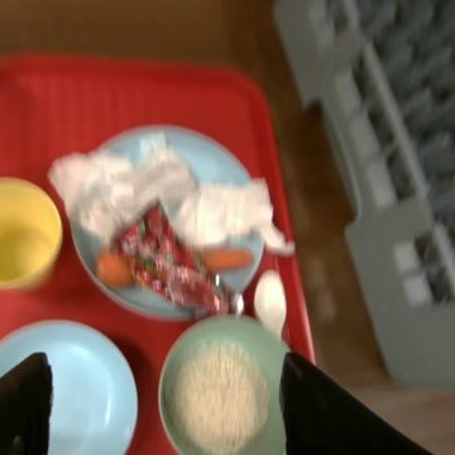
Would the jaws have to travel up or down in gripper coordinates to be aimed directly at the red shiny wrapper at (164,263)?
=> down
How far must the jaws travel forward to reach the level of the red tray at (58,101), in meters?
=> 0.358 meters
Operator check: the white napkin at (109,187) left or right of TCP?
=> left
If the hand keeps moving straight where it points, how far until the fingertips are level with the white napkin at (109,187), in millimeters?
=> 259 millimeters
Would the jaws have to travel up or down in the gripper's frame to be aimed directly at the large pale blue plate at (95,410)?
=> down
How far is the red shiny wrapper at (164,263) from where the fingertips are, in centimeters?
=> 25.0 centimeters
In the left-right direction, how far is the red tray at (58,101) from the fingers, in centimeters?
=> left: 11.4 centimeters
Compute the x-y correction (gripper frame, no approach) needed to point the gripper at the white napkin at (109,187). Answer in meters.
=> left: 0.052 meters / down: 0.050 meters
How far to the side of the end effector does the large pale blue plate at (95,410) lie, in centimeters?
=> left: 6.1 centimeters
